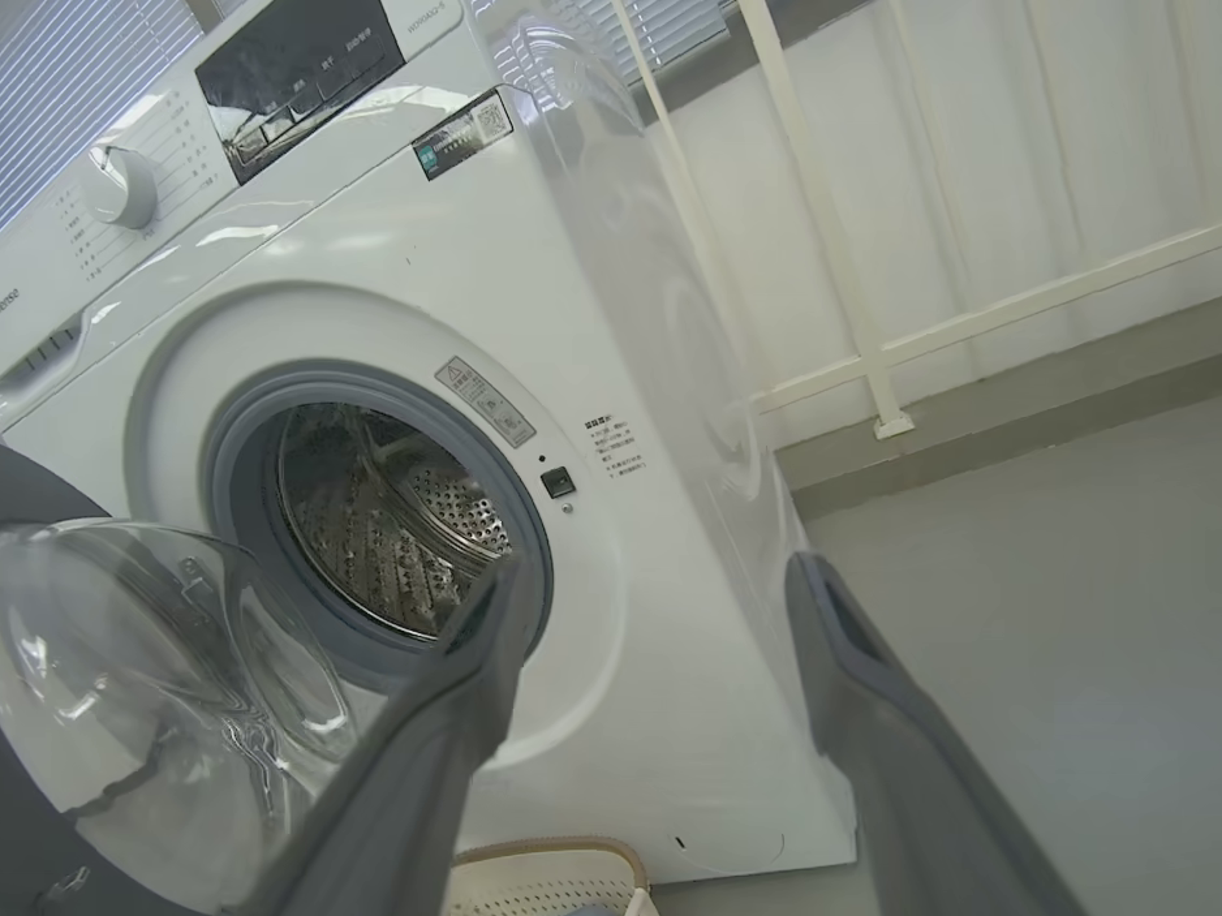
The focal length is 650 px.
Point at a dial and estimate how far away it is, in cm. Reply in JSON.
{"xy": [120, 190], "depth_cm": 44.8}
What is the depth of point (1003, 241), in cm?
113.3
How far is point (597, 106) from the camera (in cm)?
51.4
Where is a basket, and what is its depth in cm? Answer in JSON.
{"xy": [525, 881], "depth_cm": 62.5}
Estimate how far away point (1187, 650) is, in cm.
64.4
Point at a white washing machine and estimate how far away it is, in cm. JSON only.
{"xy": [334, 327], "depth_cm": 47.0}
